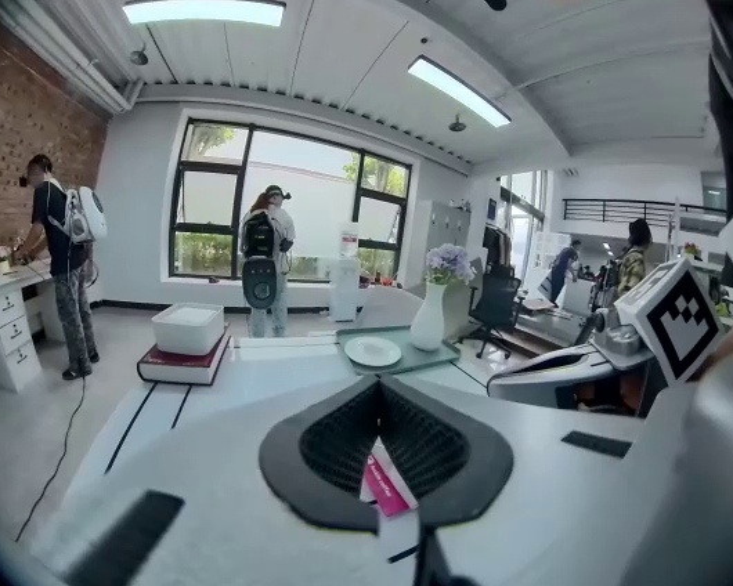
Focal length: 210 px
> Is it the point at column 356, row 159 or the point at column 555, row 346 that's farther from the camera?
The point at column 356, row 159
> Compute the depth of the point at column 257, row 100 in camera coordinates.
1.86 meters
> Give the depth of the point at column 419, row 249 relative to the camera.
3.17 meters
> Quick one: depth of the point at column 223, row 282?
2.57 meters
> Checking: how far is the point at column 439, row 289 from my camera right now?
0.58 meters
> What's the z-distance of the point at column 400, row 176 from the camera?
3.36 meters
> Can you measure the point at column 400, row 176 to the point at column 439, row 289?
3.48 meters
